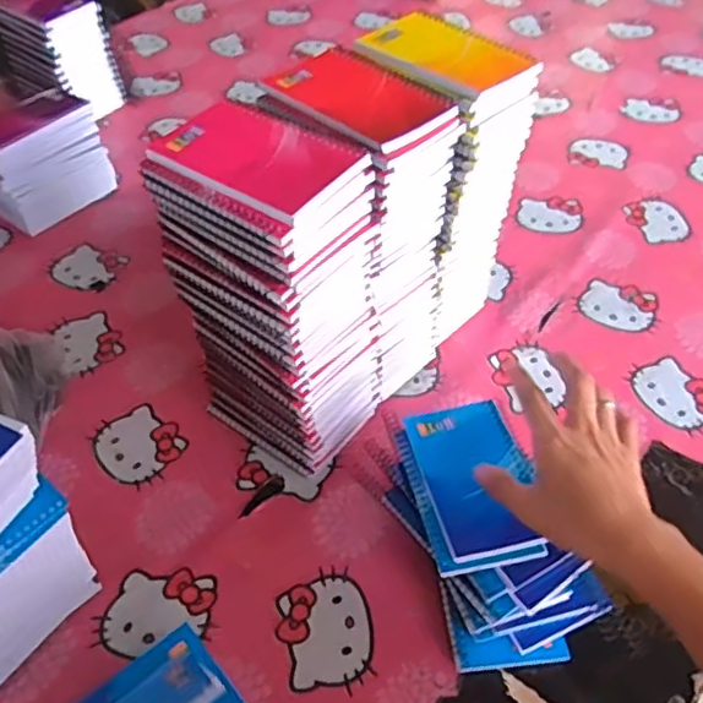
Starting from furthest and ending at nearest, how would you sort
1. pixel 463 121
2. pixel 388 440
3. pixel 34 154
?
pixel 34 154 > pixel 388 440 > pixel 463 121

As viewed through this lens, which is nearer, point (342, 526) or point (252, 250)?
point (252, 250)

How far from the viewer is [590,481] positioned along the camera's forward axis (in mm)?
449

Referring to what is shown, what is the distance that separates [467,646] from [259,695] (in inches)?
6.16

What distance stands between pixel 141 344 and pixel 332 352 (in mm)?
287

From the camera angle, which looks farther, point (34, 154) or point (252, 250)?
point (34, 154)

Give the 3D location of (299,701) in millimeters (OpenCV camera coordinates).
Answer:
(-38, 253, 512)

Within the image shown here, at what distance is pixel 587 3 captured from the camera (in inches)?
52.75

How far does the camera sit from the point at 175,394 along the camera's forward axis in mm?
698

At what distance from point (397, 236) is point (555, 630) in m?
0.319

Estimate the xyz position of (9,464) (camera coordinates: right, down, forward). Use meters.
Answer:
(-0.220, 0.073, 0.454)

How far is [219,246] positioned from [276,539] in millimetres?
258

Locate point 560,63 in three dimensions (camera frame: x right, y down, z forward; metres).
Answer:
(0.344, -0.475, 1.166)

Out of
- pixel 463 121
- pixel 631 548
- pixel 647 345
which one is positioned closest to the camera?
pixel 631 548

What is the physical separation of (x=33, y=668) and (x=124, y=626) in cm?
6.9

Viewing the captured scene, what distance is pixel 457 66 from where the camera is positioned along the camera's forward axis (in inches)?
22.38

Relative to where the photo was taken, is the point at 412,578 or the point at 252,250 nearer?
the point at 252,250

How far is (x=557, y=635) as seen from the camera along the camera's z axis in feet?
1.742

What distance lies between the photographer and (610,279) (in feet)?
2.673

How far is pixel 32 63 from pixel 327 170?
2.603 ft

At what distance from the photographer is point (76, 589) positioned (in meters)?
0.559

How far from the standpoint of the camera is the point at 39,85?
1.053 meters

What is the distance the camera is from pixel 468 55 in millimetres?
572
